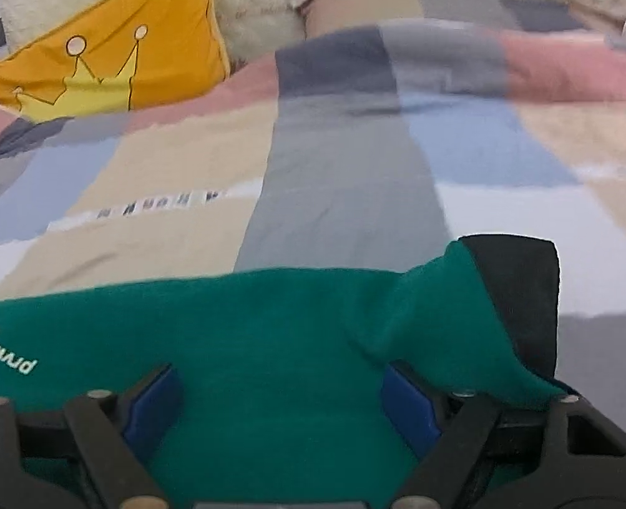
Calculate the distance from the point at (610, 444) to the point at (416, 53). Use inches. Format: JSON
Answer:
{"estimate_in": 25.8}
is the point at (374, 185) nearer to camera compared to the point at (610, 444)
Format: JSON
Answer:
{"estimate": false}
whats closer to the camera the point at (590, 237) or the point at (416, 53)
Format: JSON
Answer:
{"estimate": "point at (590, 237)"}
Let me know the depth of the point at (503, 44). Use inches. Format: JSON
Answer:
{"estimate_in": 23.6}
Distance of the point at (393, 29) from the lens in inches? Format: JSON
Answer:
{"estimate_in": 25.2}
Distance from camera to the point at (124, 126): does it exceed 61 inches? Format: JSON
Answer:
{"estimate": false}
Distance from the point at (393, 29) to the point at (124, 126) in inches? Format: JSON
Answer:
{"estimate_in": 17.8}
